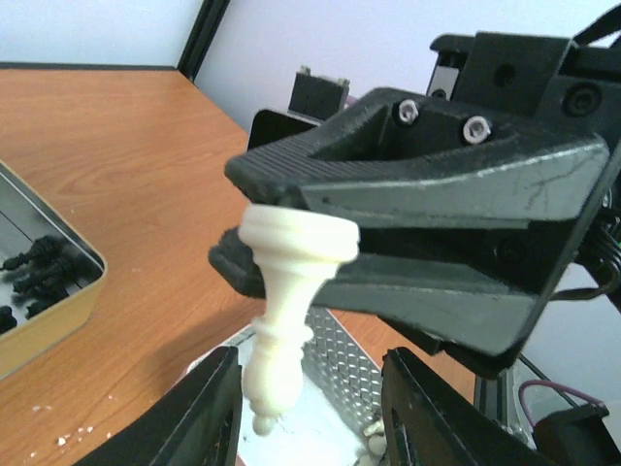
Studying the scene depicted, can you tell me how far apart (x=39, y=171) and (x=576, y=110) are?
435 mm

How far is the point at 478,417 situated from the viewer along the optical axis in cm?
6.0

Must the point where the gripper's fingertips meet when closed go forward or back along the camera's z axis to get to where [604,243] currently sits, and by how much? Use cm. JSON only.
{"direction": "forward", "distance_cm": 3.5}

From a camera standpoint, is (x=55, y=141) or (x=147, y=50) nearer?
(x=55, y=141)

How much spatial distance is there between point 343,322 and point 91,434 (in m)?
0.288

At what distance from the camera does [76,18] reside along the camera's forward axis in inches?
20.00

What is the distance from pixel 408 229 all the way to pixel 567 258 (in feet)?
0.137

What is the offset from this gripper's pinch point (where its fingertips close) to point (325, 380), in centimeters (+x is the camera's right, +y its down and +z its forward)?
(1.7, 11.6, 29.5)

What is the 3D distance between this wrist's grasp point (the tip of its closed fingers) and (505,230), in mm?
64

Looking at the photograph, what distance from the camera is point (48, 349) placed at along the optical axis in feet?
0.892

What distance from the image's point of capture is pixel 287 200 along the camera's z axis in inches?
2.37

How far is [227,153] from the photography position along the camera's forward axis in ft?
1.926

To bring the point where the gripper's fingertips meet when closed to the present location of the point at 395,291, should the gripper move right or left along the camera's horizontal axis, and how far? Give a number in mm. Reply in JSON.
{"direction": "right", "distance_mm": 17}

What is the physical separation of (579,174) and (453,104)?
0.039 m

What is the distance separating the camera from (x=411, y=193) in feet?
0.225

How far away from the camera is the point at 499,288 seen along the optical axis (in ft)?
0.303

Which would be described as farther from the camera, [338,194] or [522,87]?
[522,87]

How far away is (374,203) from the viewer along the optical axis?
2.62 inches

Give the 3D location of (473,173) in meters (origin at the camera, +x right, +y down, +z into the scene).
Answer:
(0.031, -0.012, 0.072)

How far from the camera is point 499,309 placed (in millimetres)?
94

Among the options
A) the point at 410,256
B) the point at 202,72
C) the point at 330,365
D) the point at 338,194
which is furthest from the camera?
the point at 202,72

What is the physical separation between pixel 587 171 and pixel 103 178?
0.439 meters

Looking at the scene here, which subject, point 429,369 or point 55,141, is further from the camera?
point 55,141

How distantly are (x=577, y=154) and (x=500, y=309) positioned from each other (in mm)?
39

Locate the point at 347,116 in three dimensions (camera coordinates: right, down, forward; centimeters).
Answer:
(1.0, -3.0, 9.8)

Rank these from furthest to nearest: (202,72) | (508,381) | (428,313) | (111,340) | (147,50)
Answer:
(202,72)
(147,50)
(508,381)
(111,340)
(428,313)

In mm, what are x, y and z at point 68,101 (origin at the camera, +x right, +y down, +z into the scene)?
(-297, -164, 466)
